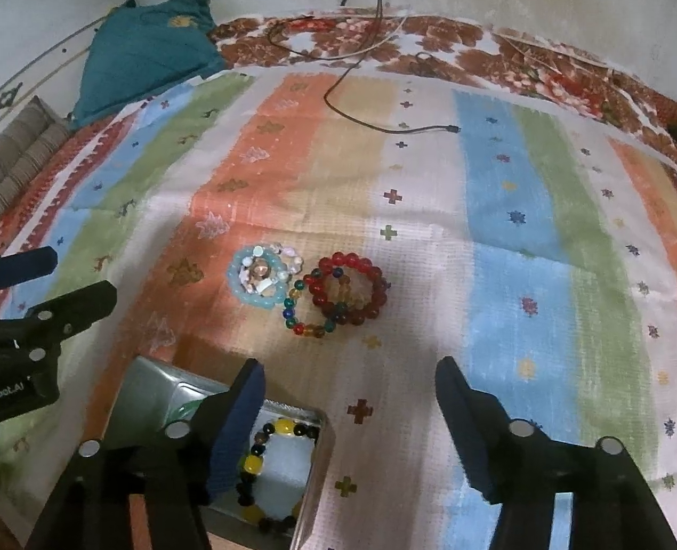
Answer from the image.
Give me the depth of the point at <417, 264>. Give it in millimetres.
293

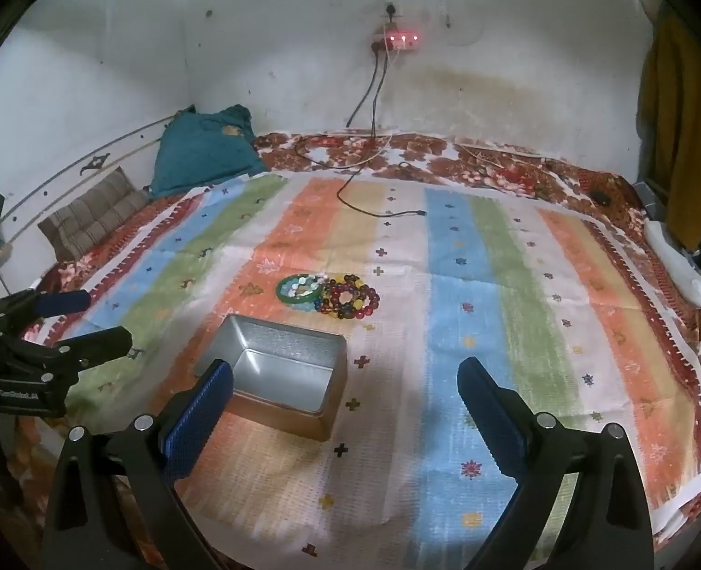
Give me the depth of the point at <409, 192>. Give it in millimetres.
689

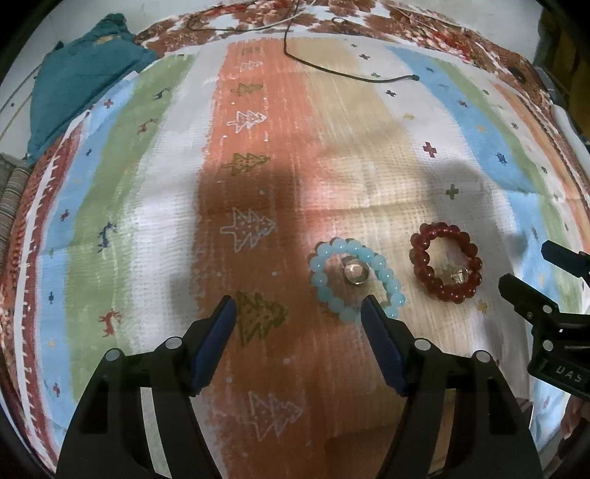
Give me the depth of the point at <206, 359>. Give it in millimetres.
68

